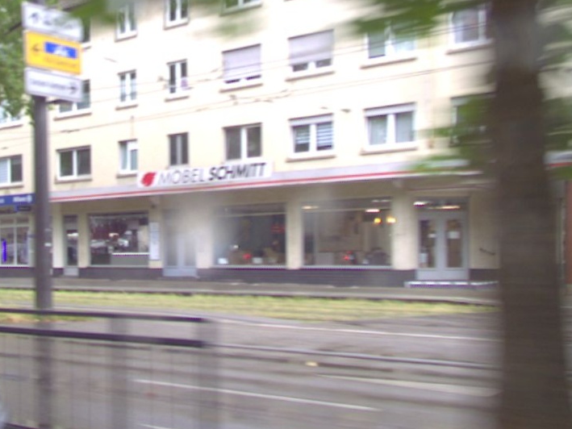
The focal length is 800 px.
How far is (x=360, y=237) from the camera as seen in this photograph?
32332 millimetres

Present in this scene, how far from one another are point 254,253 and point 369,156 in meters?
7.94

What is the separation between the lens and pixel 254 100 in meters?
29.2

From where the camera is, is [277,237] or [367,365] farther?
[277,237]

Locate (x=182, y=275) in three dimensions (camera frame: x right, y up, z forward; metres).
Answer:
(-3.99, -2.27, 30.81)

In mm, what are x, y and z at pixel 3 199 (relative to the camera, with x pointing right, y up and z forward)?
(-13222, 704, 36289)

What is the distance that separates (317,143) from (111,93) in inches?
383

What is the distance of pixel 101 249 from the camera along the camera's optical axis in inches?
1435

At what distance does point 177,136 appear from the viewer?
102ft

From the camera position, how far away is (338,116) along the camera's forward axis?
27.6 m

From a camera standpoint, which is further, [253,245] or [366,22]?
[253,245]

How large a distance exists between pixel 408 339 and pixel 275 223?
2098 cm

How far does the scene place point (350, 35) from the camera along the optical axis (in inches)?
123

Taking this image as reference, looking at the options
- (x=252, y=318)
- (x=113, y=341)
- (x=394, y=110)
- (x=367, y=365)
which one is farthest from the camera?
(x=394, y=110)

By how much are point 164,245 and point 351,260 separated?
740 centimetres

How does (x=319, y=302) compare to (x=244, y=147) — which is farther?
(x=244, y=147)

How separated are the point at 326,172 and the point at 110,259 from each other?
13793mm

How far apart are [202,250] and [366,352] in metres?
19.2

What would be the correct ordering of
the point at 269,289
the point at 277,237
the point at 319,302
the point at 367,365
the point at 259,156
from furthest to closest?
the point at 259,156 → the point at 277,237 → the point at 269,289 → the point at 319,302 → the point at 367,365

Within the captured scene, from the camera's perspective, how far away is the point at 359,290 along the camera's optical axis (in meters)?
26.9

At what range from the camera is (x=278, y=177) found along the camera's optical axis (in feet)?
93.5

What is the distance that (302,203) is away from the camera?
28121 mm

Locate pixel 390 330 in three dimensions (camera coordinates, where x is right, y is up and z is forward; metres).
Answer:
(1.82, -2.04, 15.08)
